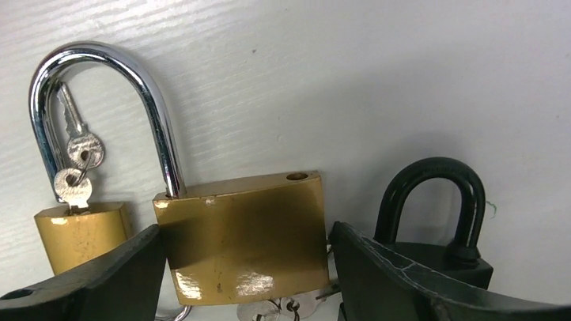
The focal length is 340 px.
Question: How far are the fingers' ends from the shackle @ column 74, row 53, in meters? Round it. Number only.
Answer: 0.10

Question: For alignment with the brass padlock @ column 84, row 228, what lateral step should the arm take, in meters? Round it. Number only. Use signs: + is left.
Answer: 0.07

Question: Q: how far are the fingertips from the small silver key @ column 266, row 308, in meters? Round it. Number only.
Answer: 0.04

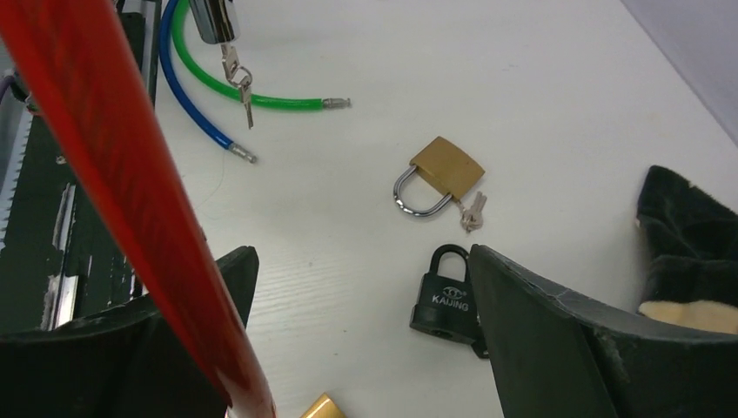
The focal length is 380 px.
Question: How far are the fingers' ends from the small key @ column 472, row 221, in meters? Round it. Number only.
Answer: 0.26

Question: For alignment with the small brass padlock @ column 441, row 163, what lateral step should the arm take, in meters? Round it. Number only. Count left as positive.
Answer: -0.08

